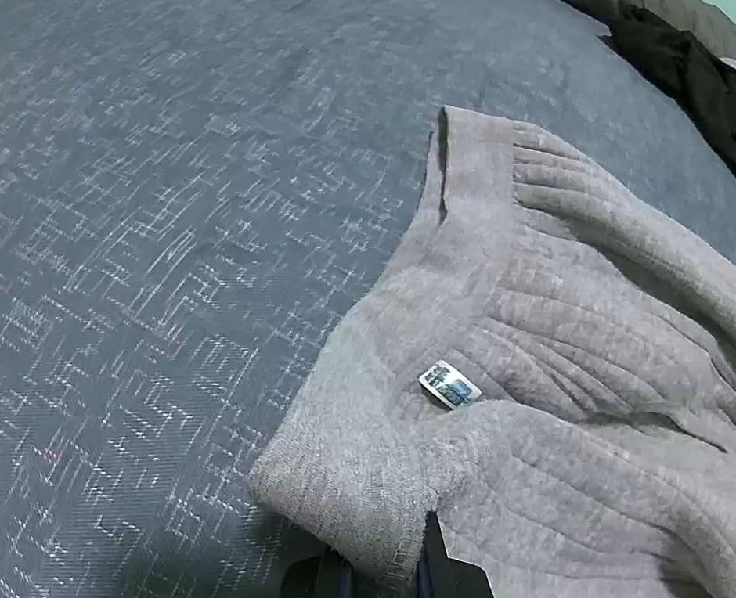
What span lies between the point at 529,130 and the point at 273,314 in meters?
0.202

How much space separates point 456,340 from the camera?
20.0 centimetres

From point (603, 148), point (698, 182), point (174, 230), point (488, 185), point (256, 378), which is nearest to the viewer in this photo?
point (256, 378)

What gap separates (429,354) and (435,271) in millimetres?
46

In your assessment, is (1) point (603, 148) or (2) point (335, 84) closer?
(2) point (335, 84)

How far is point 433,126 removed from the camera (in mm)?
311

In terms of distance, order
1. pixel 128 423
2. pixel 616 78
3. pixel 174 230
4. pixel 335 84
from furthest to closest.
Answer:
1. pixel 616 78
2. pixel 335 84
3. pixel 174 230
4. pixel 128 423

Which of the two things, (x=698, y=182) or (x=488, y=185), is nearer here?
(x=488, y=185)

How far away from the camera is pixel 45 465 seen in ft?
0.445

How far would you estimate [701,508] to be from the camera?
173 millimetres

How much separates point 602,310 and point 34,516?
0.252 meters

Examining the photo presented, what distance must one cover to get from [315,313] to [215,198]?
80 millimetres

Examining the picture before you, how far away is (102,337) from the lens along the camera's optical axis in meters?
0.169

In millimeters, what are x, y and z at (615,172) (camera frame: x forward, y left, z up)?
(364, -207, 116)

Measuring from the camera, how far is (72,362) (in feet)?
0.524

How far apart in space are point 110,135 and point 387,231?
165 millimetres

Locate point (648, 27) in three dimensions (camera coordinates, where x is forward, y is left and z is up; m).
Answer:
(0.552, -0.405, 0.434)

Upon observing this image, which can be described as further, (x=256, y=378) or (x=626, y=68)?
(x=626, y=68)

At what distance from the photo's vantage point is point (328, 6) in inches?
15.77

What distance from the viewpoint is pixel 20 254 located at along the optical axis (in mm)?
177

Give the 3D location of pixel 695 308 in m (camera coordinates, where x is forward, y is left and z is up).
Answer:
(0.233, -0.188, 0.003)

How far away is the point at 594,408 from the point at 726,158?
1.759 ft

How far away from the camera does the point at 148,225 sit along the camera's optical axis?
8.08 inches
